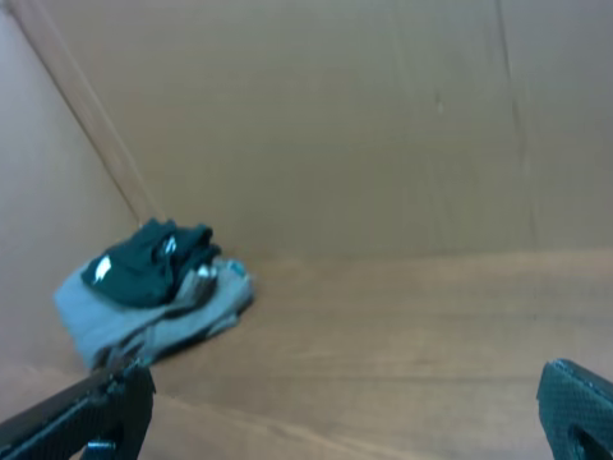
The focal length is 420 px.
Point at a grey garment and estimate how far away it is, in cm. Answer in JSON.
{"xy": [116, 331], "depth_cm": 62.2}
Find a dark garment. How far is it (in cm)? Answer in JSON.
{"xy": [137, 274], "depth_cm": 66.7}
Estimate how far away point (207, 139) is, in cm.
81.6
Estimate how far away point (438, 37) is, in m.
0.548
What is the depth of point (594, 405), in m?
0.075
